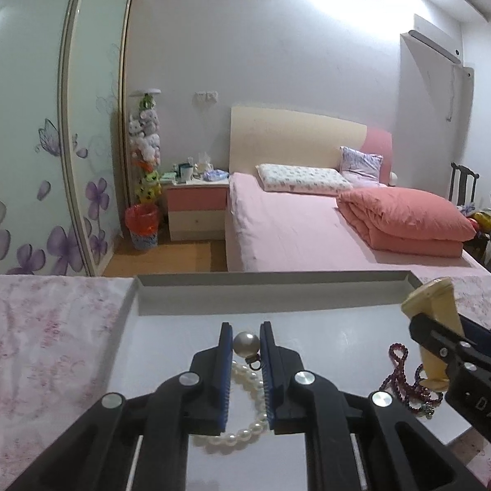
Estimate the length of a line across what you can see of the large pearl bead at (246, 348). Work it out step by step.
Real span ~ 1.3 cm
Opposite edges: (246, 331), (246, 358)
Apparent span = 358 - 331 = 27 px
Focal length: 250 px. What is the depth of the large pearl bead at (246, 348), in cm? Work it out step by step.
Depth = focal length * real span / apparent span = 250 * 1.3 / 27 = 12.0 cm
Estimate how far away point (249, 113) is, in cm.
169.7
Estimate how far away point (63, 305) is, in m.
0.234
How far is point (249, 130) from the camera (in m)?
1.764
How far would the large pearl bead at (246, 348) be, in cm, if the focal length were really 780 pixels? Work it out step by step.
Depth = focal length * real span / apparent span = 780 * 1.3 / 27 = 37.6 cm
